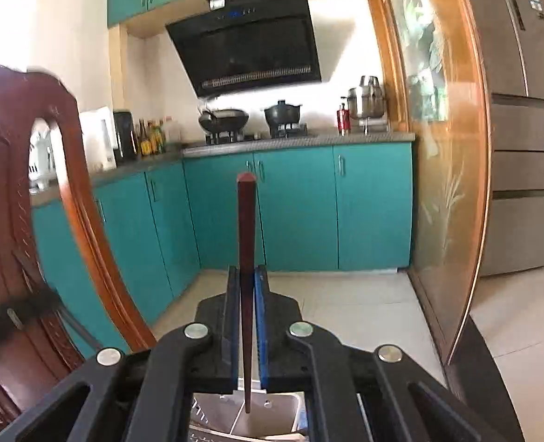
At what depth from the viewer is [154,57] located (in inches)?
72.49

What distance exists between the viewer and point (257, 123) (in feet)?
6.16

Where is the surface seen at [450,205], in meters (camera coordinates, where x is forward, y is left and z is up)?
(0.944, -0.682, 0.049)

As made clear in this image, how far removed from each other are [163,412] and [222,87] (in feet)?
6.55

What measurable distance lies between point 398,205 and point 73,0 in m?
2.30

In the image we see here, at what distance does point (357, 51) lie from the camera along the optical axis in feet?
5.35

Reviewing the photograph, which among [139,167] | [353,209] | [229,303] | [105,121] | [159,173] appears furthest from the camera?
[353,209]

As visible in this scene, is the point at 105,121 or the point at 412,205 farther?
the point at 412,205

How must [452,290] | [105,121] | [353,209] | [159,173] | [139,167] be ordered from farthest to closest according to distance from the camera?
[353,209] → [159,173] → [139,167] → [105,121] → [452,290]

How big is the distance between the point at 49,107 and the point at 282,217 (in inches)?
52.94

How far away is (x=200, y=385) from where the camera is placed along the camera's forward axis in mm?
67

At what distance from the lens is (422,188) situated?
1.29 meters

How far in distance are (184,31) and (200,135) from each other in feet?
2.52

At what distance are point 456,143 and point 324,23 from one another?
135.1cm

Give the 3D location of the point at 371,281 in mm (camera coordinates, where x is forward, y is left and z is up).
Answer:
(1530, -562, -341)

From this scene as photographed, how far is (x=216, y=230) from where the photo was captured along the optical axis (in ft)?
5.45

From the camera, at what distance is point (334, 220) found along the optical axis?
1.51 m

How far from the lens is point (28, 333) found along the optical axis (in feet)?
0.68

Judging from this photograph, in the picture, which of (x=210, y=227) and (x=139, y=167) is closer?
(x=139, y=167)

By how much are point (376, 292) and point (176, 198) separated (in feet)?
3.89

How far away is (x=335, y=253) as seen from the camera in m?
1.57

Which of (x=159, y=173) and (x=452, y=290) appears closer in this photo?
(x=452, y=290)

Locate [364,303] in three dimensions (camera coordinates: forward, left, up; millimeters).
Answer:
(1344, -466, -413)
